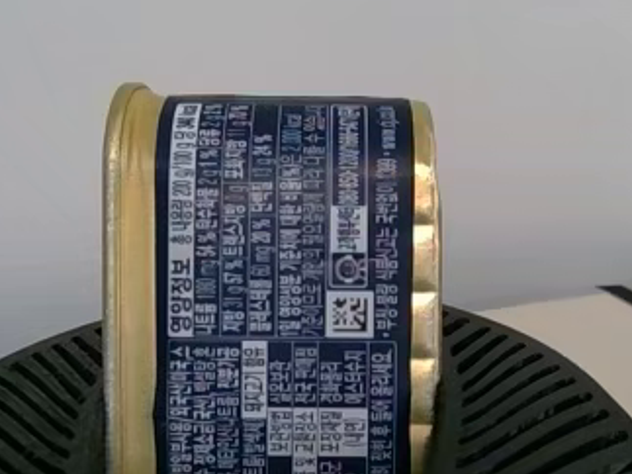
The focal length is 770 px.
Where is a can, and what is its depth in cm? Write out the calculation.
Location: (274, 222)
Opposite edges: (104, 381), (437, 381)
Size in the image = 437 − 104 = 333 px
Physical size ≈ 4.5 cm
Depth = focal length × physical size / size in the image = 770 × 4.5 / 333 = 10.4 cm
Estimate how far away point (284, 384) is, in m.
0.103
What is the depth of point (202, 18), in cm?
38.9
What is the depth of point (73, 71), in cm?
36.8
